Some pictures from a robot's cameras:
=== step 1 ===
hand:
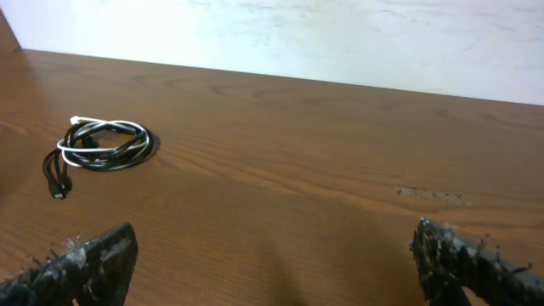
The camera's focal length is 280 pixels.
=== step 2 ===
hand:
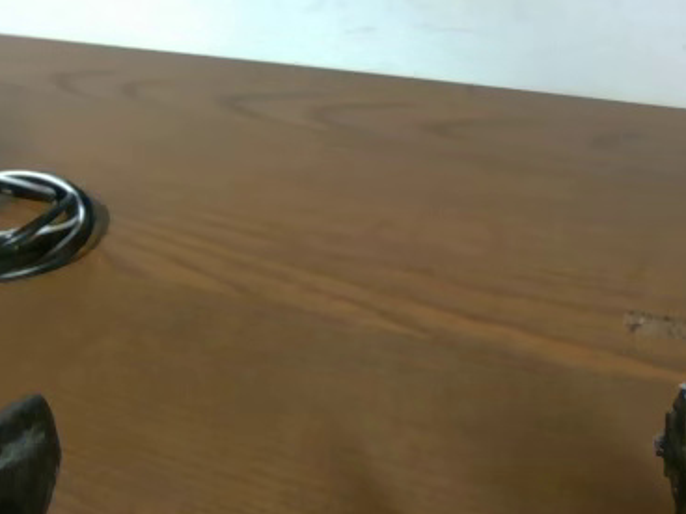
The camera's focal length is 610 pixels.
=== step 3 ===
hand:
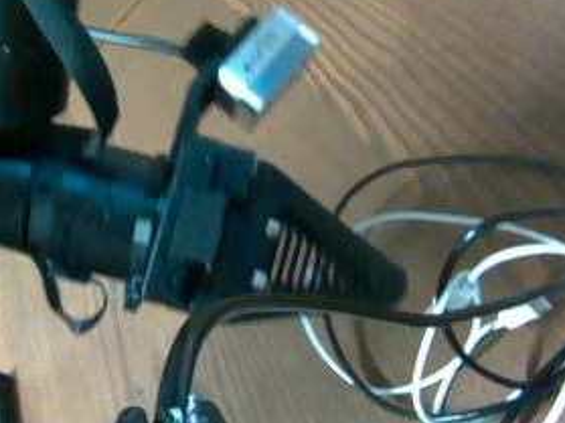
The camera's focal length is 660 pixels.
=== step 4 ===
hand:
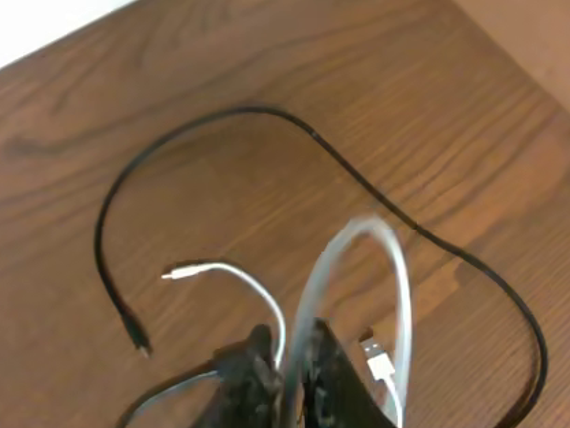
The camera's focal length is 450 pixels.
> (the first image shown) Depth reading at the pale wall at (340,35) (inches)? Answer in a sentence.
Measured from the camera, the pale wall at (340,35) is 20.4 in away.
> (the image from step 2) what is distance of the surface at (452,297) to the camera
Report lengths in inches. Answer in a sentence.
From the lens, the surface at (452,297) is about 13.4 in away.
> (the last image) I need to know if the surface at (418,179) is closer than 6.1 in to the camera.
no
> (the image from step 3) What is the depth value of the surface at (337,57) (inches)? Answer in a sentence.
From where the picture was taken, the surface at (337,57) is about 20.9 in away.
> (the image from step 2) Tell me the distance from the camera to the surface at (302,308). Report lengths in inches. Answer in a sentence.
The depth of the surface at (302,308) is 13.2 in.
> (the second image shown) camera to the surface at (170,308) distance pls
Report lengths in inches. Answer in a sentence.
From the lens, the surface at (170,308) is about 13.3 in away.
